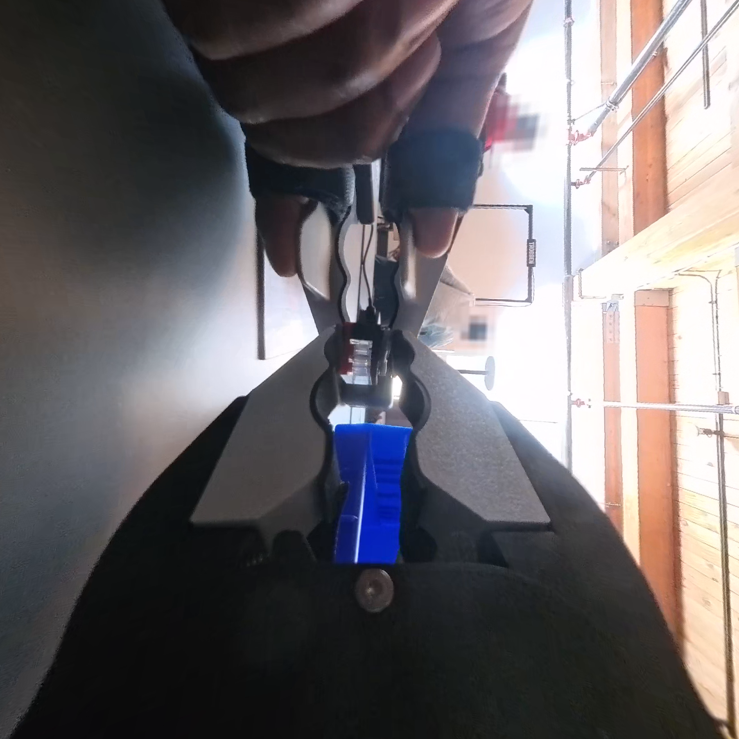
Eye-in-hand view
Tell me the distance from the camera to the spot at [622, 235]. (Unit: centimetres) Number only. 354
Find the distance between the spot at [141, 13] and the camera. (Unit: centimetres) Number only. 9
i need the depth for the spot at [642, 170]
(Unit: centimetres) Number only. 332
